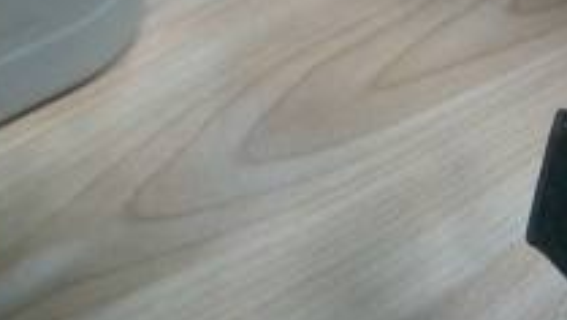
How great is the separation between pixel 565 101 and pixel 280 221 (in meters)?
0.079

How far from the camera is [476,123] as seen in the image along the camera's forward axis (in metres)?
0.148

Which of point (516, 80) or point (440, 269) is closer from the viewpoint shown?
point (440, 269)

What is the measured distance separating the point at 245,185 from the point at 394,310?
0.127 ft

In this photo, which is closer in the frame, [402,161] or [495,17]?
[402,161]

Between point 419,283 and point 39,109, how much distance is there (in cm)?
9.1

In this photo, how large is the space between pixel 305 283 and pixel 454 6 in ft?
0.296

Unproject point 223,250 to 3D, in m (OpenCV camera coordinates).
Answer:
(-0.013, 0.019, 0.123)

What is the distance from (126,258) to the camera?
4.65 inches

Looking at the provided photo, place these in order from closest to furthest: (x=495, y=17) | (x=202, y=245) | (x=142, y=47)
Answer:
(x=202, y=245)
(x=142, y=47)
(x=495, y=17)

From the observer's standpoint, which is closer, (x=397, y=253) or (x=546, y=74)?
(x=397, y=253)

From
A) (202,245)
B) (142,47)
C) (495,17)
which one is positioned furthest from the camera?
(495,17)

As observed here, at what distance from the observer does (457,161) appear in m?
0.142

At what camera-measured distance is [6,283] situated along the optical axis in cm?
11.2

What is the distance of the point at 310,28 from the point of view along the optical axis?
155 millimetres

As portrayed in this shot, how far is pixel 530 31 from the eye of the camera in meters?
0.166

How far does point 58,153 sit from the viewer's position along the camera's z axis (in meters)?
0.127

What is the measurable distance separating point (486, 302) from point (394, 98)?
5.0 cm

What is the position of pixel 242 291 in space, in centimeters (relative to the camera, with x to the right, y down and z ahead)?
(-0.8, 2.6, 11.9)

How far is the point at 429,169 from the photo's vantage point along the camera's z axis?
14.0cm

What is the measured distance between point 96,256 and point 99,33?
4.8cm

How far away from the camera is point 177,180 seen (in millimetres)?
128

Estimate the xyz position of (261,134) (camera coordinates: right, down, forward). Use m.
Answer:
(-0.005, -0.006, 0.137)
